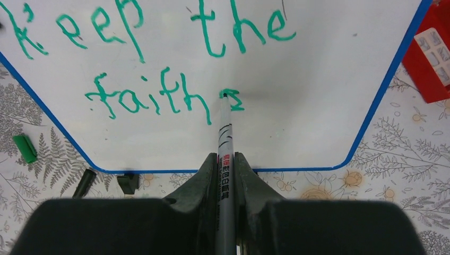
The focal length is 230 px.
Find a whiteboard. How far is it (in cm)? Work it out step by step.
Pixel: (124, 65)
Edge pixels: (23, 86), (387, 86)
Size in the image = 387 - 23 = 364 px
Real size: about 29.4 cm
Depth = focal length * real size / size in the image = 230 * 29.4 / 364 = 18.6 cm
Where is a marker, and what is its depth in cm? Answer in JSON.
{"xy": [225, 234], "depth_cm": 9.1}
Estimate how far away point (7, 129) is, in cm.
32.1
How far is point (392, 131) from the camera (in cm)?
27.8
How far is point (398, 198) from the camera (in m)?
0.272
